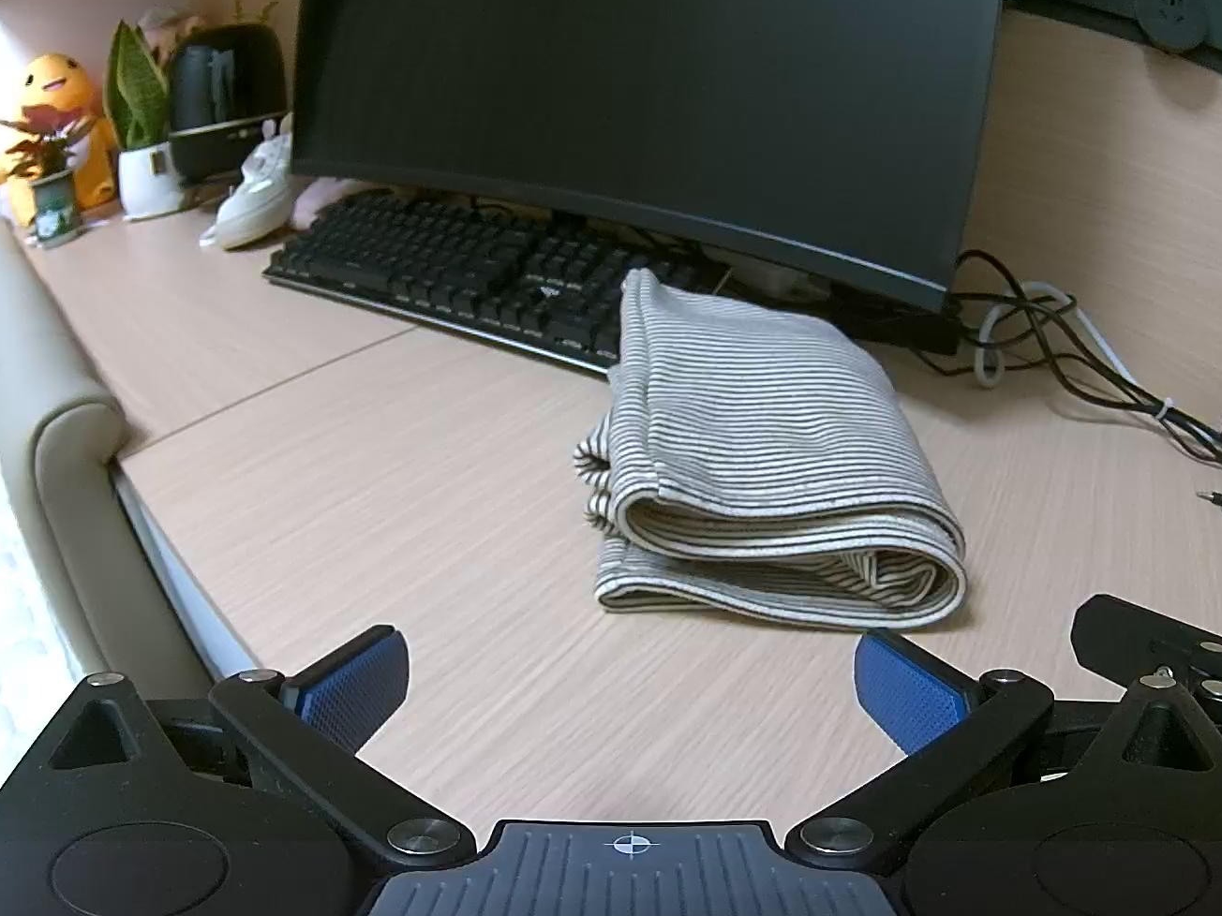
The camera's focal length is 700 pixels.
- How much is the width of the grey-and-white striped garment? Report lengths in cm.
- Edge to edge, the grey-and-white striped garment spans 14.7 cm.
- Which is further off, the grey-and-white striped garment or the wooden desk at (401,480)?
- When the grey-and-white striped garment and the wooden desk are compared by camera distance, the farther is the wooden desk.
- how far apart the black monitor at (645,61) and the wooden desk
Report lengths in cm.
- A string stretched from the black monitor to the wooden desk would measure 30.9 cm.
